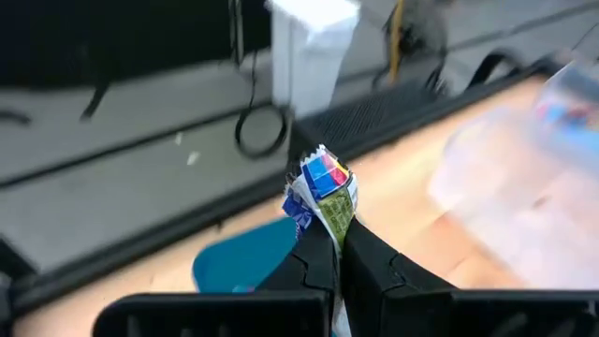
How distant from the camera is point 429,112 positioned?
44.5cm

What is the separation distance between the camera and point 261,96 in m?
1.92

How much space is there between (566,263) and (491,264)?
0.09 meters

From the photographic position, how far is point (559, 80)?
0.49 metres

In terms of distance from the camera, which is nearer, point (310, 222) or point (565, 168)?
point (310, 222)

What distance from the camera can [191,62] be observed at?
6.483 ft

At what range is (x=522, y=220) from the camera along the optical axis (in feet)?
1.15

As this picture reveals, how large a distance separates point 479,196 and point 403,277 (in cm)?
36.0

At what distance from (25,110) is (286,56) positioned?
4.658 feet

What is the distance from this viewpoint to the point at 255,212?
12.41 inches

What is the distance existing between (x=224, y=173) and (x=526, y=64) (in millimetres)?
1225

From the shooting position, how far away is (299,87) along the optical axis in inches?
62.77

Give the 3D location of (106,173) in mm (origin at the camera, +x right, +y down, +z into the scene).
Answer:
(-906, 7, 1391)

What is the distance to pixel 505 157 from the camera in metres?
0.42

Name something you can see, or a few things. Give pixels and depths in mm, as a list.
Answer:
- granola bar (322, 191): 96 mm

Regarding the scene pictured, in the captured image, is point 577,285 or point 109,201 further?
point 109,201

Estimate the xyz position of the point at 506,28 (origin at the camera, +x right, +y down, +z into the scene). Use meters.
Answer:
(2.027, -1.422, 2.967)

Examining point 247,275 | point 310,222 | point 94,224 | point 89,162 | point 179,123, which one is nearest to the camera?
point 310,222
